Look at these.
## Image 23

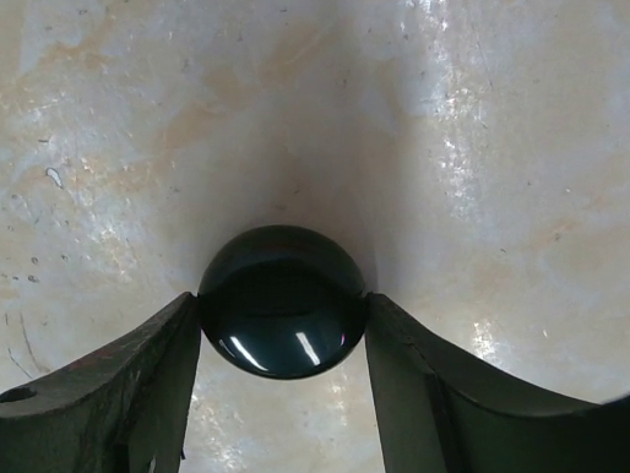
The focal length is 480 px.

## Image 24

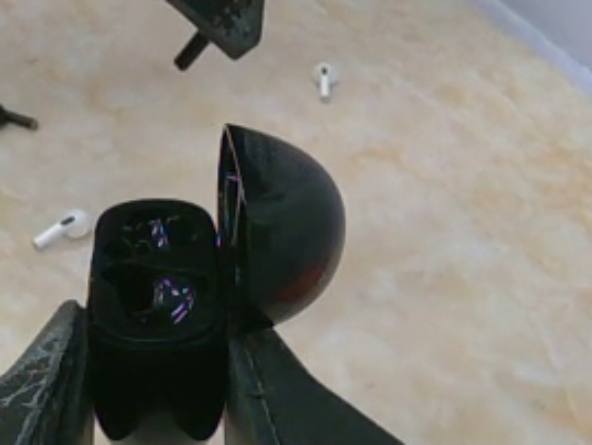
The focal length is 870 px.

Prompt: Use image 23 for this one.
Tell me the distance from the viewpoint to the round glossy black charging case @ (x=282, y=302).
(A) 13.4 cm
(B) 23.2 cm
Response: (A) 13.4 cm

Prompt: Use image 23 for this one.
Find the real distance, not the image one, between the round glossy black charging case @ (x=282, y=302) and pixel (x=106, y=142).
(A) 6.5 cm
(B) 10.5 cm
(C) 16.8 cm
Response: (A) 6.5 cm

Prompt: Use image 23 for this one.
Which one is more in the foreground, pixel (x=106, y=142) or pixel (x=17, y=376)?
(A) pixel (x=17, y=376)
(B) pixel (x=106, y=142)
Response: (B) pixel (x=106, y=142)

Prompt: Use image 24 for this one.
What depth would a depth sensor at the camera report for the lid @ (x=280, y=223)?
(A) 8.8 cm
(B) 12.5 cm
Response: (B) 12.5 cm

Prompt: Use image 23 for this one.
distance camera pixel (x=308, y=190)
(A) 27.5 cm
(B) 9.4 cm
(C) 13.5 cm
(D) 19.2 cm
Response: (C) 13.5 cm

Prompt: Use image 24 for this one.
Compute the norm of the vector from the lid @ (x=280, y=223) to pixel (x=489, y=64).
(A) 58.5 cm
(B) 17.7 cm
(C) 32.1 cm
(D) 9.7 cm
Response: (A) 58.5 cm

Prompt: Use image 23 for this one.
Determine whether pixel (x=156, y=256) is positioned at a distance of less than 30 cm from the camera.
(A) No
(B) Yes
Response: (B) Yes

